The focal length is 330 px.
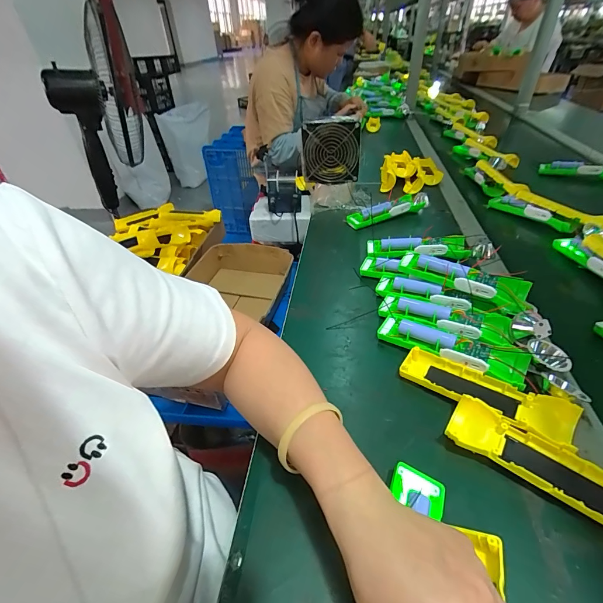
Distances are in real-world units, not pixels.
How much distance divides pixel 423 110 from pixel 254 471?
1.781 metres

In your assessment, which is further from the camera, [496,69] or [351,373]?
[496,69]

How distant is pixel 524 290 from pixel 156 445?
0.454 meters

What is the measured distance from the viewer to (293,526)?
0.908 ft

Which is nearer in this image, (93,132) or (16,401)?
(16,401)

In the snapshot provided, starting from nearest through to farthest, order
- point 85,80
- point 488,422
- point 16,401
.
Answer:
point 16,401 < point 488,422 < point 85,80

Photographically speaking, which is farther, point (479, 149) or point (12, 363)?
point (479, 149)

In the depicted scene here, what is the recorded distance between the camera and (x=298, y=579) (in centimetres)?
25.0

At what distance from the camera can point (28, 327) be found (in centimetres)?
16.7

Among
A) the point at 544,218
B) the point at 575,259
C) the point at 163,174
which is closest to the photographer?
the point at 575,259

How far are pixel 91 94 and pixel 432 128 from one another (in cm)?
121.2

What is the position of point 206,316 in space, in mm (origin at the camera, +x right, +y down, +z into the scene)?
(-80, 13, 279)

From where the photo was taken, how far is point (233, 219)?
208.6 centimetres

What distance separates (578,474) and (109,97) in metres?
1.283

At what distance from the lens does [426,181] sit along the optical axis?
82.9 cm

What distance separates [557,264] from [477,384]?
1.261 feet

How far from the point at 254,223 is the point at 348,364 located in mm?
821

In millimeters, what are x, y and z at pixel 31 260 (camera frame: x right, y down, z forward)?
(-143, -21, 175)

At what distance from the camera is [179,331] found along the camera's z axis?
0.256 metres

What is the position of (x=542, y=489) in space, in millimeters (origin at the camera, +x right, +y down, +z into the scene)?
(198, 155, 273)

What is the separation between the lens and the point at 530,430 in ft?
0.997

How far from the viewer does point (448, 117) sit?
1.270 m

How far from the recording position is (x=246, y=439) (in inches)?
35.68
